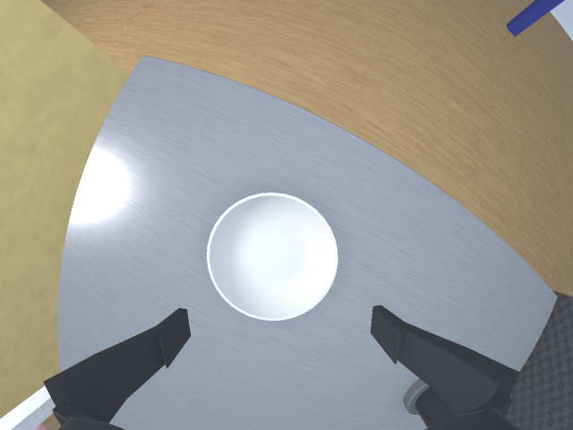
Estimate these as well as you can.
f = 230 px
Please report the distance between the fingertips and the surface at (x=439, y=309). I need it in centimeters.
27.0 centimeters
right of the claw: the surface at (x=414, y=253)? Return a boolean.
True
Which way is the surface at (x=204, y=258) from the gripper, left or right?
Left
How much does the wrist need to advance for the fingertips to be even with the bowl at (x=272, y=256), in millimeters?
141 millimeters
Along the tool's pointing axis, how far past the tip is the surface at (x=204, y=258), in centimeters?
14.9 centimeters
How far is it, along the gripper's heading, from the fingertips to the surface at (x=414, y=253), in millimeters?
138 millimeters
